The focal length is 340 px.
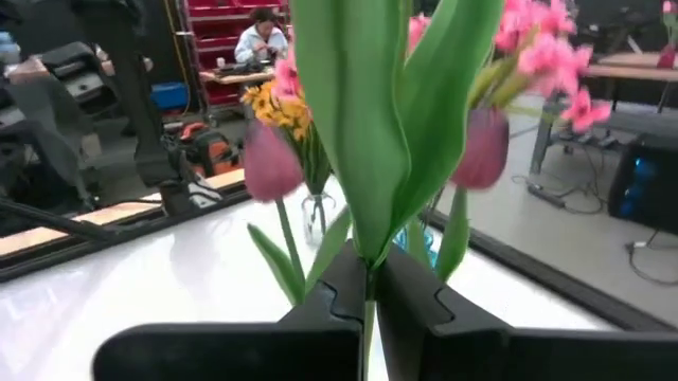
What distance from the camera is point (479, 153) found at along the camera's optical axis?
0.584 feet

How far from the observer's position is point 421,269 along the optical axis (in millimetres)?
81

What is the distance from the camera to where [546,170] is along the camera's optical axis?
2.673 m

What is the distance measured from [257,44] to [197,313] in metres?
3.538

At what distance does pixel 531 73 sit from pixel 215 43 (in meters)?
4.204

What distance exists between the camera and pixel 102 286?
0.541 metres

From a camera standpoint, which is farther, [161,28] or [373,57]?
[161,28]

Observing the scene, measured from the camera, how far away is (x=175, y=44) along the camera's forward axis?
3729mm

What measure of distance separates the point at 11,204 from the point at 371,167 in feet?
2.268

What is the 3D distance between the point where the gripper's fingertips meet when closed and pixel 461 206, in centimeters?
9.9

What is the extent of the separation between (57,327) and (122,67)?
15.76 inches

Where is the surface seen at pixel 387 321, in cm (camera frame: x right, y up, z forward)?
(1.1, -3.1, 8.3)

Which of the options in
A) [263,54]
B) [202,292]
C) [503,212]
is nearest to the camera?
[202,292]

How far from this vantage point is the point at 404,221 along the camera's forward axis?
90 mm

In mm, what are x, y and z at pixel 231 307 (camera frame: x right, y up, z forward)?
(-157, -165, 488)

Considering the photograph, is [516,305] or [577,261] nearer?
[516,305]

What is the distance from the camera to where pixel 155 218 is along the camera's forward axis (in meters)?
0.706

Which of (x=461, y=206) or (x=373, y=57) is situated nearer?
(x=373, y=57)

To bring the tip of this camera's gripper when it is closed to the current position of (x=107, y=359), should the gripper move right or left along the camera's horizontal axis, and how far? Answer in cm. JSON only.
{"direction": "left", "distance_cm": 3.5}

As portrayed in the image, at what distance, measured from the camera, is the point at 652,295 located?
1556 millimetres

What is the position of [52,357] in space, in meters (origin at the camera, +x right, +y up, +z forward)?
(-0.364, -0.209, 0.429)

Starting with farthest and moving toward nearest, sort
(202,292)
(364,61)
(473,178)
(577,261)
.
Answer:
(577,261) → (202,292) → (473,178) → (364,61)

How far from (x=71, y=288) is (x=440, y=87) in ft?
2.201

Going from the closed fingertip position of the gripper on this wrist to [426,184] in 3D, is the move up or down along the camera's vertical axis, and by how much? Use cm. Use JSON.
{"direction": "up", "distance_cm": 2.0}

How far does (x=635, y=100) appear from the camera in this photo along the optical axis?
2327 mm

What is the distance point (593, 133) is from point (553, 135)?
0.269m

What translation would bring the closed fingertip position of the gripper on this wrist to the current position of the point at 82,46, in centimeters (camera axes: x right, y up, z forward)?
(-22.5, 13.9, 17.1)
